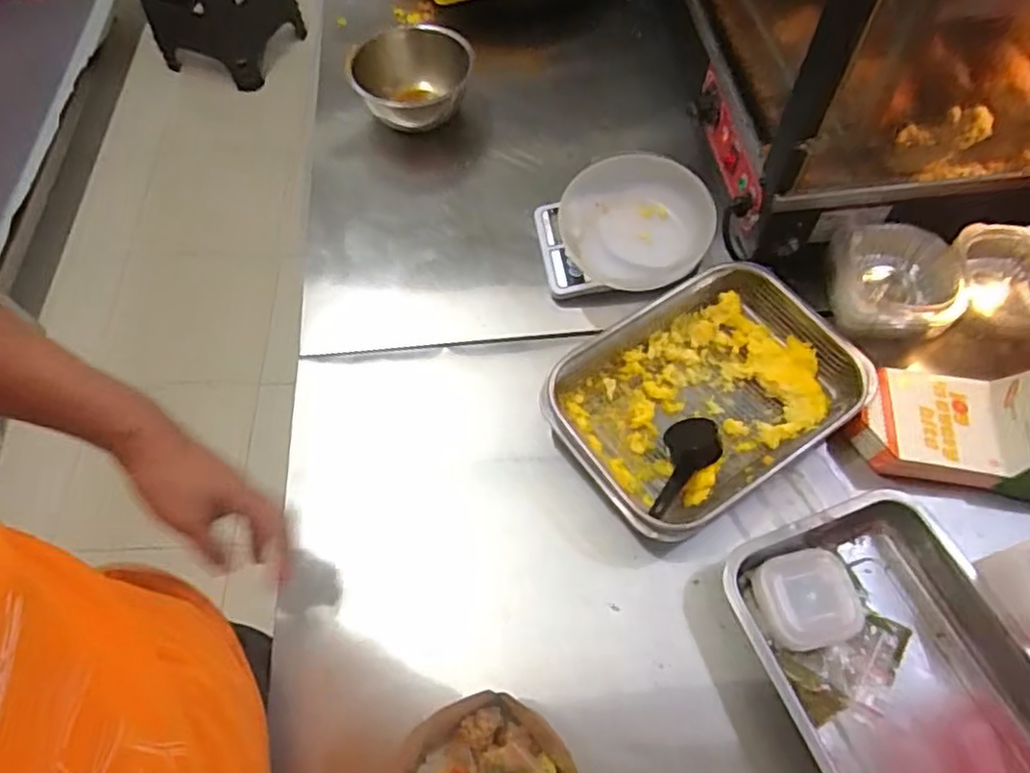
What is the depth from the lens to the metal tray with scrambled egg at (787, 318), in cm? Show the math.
Opposite edges: (587, 476), (813, 311)
True size across the line of sight ~ 29.5 cm
Apparent size = sqrt((813 - 587)**2 + (476 - 311)**2) = 280 px
Focal length ~ 670 px
Distance = focal length * true size / apparent size = 670 * 29.5 / 280 = 70.6 cm
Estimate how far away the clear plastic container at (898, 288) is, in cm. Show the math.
Opposite edges: (827, 281), (965, 281)
True size across the line of sight ~ 15.3 cm
Apparent size = 965 - 827 = 138 px
Distance = focal length * true size / apparent size = 670 * 15.3 / 138 = 74.3 cm
